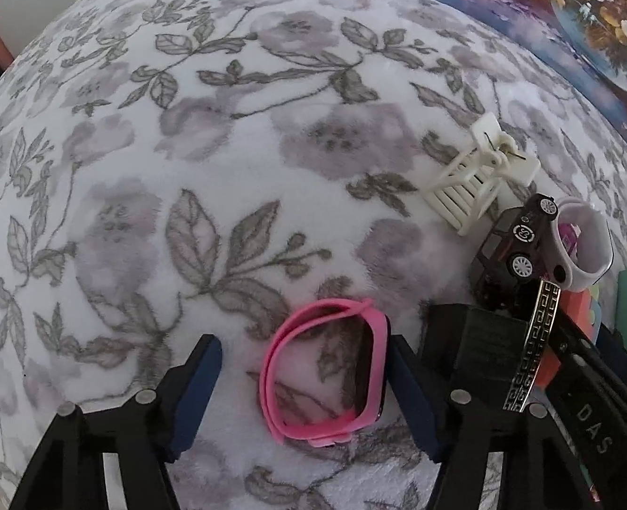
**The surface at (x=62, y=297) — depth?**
Around 0.116 m.

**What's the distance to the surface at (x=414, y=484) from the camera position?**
Around 0.104 m.

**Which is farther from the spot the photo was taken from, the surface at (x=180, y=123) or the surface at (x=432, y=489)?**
The surface at (x=180, y=123).

